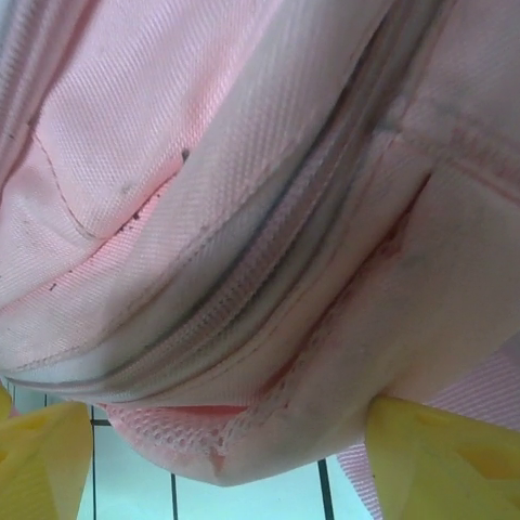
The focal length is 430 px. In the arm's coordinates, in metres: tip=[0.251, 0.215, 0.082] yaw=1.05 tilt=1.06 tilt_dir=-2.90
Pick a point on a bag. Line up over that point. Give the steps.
Bag: at (352, 237)
Going straight down, the gripper lands at: (241, 420)
Gap right in the image ≈ 0.034 m
Gap up in the image ≈ 0.033 m
Image right, in the arm's axes = (cos(yaw), sin(yaw)) = (cos(1.05), sin(1.05)) = (0.498, 0.867)
Image up, in the arm's axes = (-sin(yaw), cos(yaw)) = (-0.867, 0.498)
Move = gap right × image right + gap up × image up = 0.034 × (0.498, 0.867) + 0.033 × (-0.867, 0.498) = (-0.012, 0.046) m
Goal = tip + move = (0.251, 0.215) + (-0.012, 0.046) = (0.239, 0.261) m
Length of the move = √((-0.012)² + 0.046²) = 0.048 m
Lined up before moving (within 0.02 m)? 0.048 ≥ 0.02, so no
